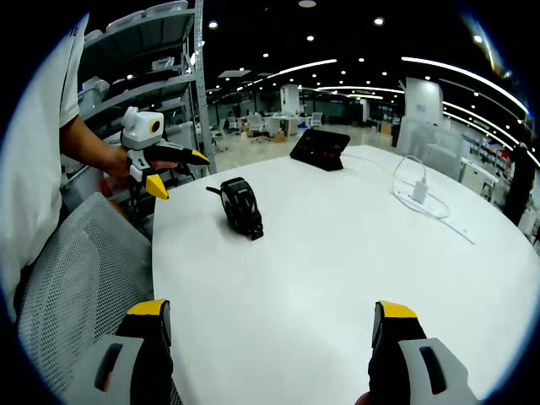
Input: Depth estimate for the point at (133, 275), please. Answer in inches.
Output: 8.8 inches
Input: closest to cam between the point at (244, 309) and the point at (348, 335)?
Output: the point at (348, 335)
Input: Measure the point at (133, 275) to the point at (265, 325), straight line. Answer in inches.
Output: 9.2 inches
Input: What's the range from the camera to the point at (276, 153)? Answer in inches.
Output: 124.4 inches
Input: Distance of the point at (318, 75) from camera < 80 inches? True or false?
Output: false
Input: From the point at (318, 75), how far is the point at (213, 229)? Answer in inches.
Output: 252.7 inches
